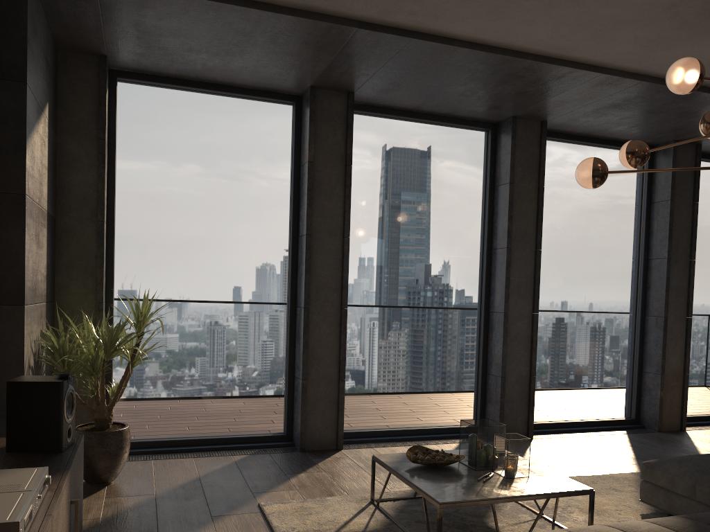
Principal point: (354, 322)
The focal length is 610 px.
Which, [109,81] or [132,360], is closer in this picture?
[132,360]

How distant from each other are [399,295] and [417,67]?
6.53 feet

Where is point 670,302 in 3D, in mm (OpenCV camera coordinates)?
(3275, -205, 6364)

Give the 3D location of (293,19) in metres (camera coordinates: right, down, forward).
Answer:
(-0.38, -1.87, 3.77)

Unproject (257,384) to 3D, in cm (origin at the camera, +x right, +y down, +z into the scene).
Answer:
(-84, 53, 526)

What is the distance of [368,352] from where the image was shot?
5.57 meters

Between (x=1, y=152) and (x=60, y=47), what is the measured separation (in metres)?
1.51

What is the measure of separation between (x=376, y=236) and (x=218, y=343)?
5.56ft

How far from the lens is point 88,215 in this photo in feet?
14.8

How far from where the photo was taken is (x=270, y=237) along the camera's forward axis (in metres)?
5.23

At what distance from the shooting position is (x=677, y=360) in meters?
6.43

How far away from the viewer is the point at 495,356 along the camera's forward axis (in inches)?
228

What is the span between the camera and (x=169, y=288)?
4.98 meters

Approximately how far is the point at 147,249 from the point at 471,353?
3.10 m

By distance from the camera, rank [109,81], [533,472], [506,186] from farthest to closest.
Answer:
[506,186]
[109,81]
[533,472]

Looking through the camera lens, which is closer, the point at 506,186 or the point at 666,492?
the point at 666,492

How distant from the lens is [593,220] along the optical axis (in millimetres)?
6317

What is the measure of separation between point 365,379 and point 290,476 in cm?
142

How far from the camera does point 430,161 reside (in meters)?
5.68

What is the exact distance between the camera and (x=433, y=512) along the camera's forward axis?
3695mm

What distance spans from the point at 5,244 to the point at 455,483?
2.74 metres

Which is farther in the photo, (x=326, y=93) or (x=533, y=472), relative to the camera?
(x=326, y=93)

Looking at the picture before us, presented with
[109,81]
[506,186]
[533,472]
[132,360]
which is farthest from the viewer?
[506,186]
